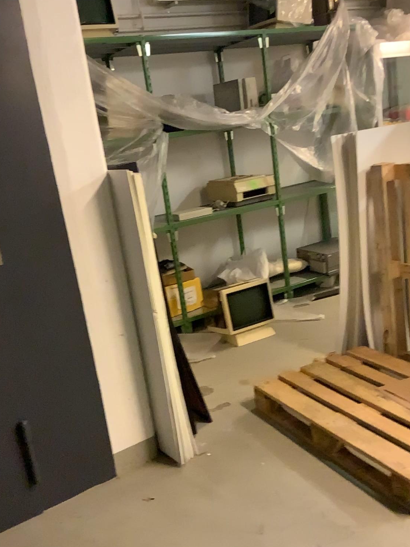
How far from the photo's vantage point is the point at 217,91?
4716 millimetres

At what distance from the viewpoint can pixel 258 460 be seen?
274cm

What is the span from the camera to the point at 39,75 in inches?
93.6

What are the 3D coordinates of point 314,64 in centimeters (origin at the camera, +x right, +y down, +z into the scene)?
(89, -170, 484)

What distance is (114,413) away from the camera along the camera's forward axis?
109 inches

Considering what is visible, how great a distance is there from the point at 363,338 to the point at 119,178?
1885 millimetres

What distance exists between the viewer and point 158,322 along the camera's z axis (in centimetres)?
267

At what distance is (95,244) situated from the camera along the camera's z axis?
260 cm

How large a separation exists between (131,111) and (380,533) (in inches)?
120

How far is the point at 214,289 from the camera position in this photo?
4646 mm

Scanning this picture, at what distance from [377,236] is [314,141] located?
1811 mm

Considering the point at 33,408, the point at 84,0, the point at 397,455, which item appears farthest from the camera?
the point at 84,0

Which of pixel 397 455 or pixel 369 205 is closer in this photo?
pixel 397 455

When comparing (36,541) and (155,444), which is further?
(155,444)

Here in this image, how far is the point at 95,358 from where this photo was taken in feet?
8.74

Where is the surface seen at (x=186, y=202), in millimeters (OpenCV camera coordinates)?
(-149, -569, 4797)

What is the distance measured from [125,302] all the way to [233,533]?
1090 mm

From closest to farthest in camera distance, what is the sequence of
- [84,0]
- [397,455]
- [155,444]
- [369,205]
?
[397,455] < [155,444] < [369,205] < [84,0]

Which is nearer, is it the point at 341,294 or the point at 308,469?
the point at 308,469

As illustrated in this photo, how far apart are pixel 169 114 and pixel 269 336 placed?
1761 millimetres

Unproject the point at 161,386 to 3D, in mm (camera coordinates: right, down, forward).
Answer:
(-203, 528, 2752)

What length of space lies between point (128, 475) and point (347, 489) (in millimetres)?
1021

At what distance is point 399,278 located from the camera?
336 centimetres
